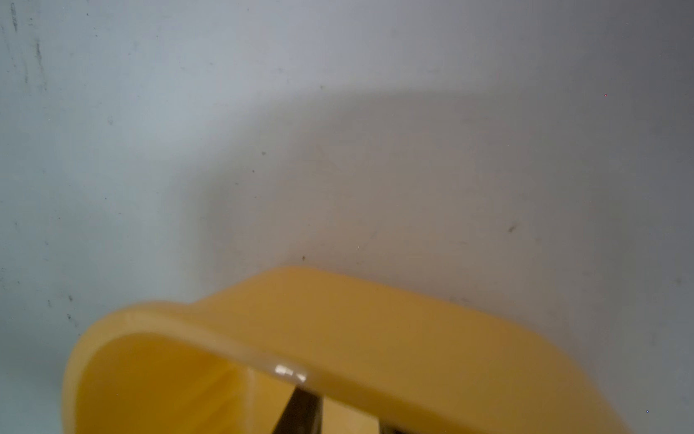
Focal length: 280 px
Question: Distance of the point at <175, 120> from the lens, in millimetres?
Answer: 124 mm, roughly.

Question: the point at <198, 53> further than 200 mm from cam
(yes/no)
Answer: No

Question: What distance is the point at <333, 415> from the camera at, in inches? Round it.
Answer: Roughly 5 in from the viewpoint.

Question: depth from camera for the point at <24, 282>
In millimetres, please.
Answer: It's 186 mm away.

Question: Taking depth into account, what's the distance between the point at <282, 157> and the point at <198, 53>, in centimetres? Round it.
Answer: They're about 5 cm apart.

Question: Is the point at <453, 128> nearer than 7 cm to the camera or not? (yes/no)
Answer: No

